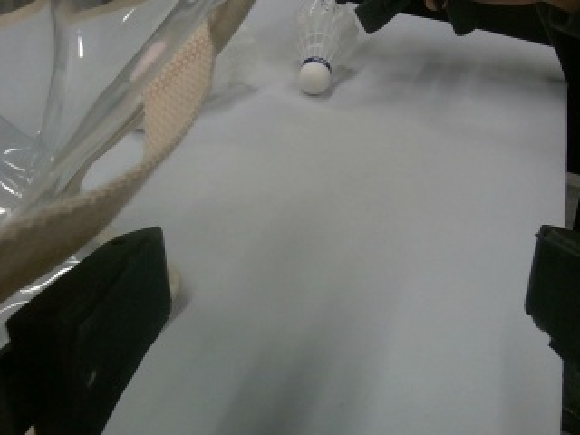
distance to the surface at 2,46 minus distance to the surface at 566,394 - 20.5 centimeters
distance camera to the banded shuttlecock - 32.8 centimeters
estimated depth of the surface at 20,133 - 25.9 centimeters
